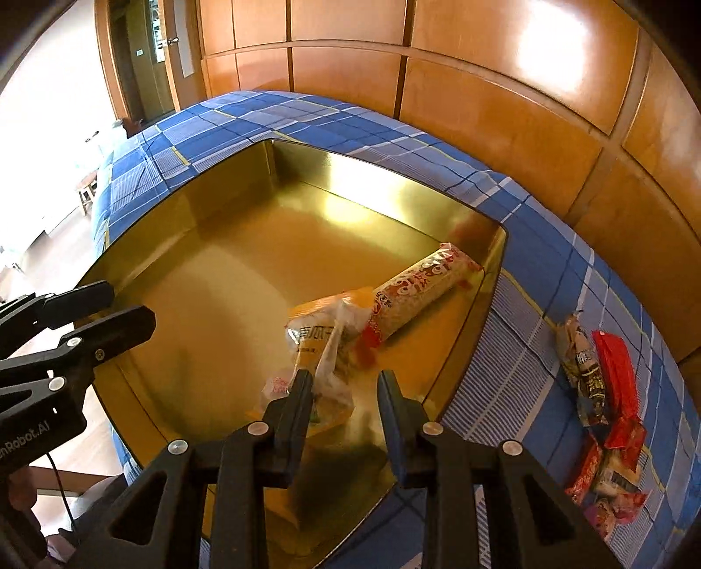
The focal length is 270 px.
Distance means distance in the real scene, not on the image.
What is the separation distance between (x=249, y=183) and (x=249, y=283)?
0.146m

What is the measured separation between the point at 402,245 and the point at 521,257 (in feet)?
0.443

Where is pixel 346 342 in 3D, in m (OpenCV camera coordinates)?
(0.001, 0.019, 0.139)

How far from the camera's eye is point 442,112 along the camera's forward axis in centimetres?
36.7

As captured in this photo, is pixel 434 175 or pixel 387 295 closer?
pixel 387 295

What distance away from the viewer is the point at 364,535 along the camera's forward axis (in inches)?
4.60

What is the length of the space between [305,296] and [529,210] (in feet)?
1.046

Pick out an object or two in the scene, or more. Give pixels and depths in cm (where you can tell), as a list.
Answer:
- shallow gold tin tray (175, 219): 22.4 cm
- yellow-edged clear pouch (324, 342)
- long red-and-white snack packet (420, 289): 17.7 cm

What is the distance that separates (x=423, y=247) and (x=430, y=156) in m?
0.204

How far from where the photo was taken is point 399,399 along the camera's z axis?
0.092 meters

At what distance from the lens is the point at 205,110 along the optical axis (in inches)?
20.55

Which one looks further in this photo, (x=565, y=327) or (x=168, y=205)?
(x=168, y=205)

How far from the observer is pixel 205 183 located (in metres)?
0.231

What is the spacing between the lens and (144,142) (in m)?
0.439

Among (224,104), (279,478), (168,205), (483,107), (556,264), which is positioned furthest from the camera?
(224,104)

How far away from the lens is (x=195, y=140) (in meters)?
0.395

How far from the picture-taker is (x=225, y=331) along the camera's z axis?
189 millimetres

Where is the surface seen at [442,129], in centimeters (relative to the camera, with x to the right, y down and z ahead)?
(17.7, -32.3, 39.3)
